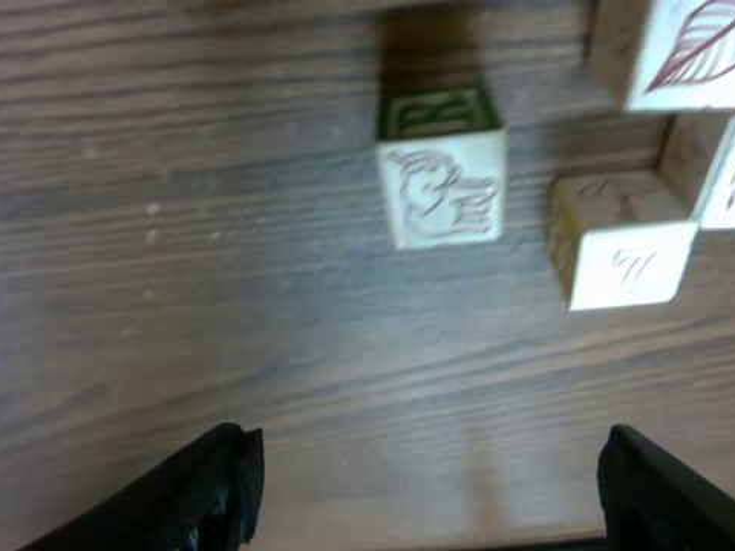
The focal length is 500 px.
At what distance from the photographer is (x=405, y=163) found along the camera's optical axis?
114mm

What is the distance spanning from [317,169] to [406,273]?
1.90 inches

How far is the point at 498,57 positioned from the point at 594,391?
0.508ft

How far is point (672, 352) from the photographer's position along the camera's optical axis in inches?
7.69

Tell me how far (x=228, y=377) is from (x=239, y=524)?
5.01 inches

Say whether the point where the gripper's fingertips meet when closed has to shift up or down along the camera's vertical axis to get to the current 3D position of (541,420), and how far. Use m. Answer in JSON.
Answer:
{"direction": "down", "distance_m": 0.035}

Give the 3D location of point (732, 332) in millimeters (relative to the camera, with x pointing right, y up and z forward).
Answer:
(148, -23, 187)

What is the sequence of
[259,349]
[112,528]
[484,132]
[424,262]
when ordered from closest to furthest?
[112,528] < [484,132] < [424,262] < [259,349]

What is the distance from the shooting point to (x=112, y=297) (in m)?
0.187

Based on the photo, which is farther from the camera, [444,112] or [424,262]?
[424,262]

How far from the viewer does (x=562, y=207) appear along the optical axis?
0.141 meters

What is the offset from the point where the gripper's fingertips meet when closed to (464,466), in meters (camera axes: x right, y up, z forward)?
(0.043, -0.066, 0.162)

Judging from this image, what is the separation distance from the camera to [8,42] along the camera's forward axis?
0.132 m

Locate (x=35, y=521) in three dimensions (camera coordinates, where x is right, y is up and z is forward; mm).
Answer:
(-194, -145, 308)

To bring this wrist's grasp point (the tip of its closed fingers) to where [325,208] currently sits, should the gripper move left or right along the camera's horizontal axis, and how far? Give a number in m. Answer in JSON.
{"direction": "left", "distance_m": 0.021}

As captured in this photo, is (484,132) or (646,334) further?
(646,334)

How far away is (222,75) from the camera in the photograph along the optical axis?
0.439 feet

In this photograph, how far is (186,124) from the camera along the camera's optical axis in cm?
14.3

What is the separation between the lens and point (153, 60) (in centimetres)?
13.2

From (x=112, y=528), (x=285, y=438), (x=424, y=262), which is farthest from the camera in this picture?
(x=285, y=438)

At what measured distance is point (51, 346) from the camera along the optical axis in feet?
0.675

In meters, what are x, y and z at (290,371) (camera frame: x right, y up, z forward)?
(-0.032, -0.040, 0.211)

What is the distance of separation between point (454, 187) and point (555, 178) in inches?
1.91

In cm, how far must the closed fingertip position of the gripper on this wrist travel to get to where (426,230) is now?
5.5

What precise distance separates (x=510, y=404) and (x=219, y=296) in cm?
13.4

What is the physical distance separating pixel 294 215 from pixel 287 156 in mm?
20

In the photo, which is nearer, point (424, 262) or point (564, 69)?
point (564, 69)
